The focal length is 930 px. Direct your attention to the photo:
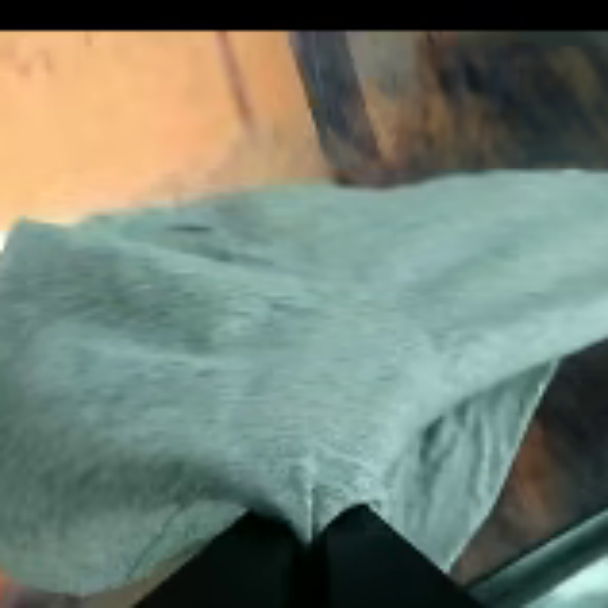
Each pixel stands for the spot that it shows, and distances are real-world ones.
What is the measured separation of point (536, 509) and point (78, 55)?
1.454 ft

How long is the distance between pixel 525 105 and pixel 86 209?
16.15 inches

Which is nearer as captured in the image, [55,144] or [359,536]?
[359,536]

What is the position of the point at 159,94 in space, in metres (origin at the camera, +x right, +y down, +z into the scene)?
(-0.085, -0.123, 0.554)

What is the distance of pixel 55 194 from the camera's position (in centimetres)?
49.6

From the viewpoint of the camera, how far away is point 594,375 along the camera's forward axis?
749 mm

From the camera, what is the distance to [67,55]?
52.3 cm

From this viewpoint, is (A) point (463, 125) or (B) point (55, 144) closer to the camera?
(B) point (55, 144)

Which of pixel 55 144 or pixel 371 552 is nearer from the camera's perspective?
pixel 371 552

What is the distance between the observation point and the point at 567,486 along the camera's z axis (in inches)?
27.70

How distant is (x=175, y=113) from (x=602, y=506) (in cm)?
44.7

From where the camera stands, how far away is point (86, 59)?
20.87 inches

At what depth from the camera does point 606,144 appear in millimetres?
822

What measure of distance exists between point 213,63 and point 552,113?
1.081 feet

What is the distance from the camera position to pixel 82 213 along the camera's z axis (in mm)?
503

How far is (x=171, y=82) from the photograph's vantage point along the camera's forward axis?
0.562 metres

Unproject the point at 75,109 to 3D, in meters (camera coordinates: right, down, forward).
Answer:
(-0.126, -0.107, 0.517)

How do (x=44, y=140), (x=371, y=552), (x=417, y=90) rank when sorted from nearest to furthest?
1. (x=371, y=552)
2. (x=44, y=140)
3. (x=417, y=90)

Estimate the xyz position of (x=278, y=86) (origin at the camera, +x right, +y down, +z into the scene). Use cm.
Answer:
(-1.6, -14.2, 61.5)

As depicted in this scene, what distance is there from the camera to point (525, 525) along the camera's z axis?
667 millimetres

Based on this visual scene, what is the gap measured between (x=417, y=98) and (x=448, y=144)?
0.136ft

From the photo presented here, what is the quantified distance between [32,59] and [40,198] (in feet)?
0.258

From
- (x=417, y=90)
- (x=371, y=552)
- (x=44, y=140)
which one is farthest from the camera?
(x=417, y=90)
